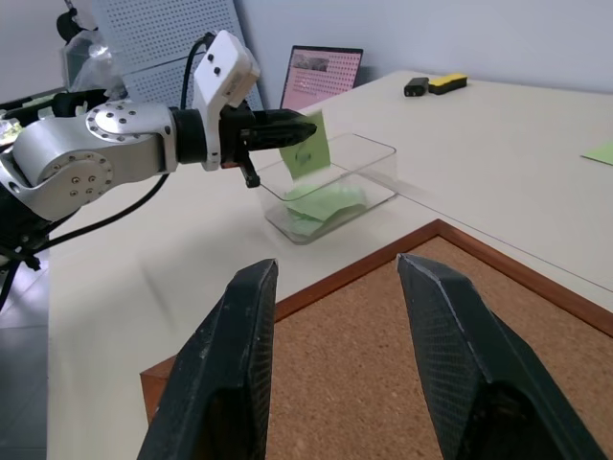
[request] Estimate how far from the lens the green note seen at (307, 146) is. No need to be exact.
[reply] Approximately 42 centimeters.
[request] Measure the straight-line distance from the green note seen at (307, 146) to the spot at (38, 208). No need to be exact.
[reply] Approximately 26 centimeters.
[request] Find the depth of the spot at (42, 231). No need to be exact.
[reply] Approximately 30 centimeters.
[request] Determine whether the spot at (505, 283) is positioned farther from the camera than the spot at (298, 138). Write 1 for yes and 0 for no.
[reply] 0
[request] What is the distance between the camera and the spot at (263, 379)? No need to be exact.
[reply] Approximately 7 centimeters.
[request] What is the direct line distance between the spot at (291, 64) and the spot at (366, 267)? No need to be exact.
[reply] Approximately 103 centimeters.
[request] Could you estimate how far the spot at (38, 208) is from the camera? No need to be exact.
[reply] Approximately 28 centimeters.
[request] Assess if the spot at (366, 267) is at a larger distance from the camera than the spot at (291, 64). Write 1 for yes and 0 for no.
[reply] 0
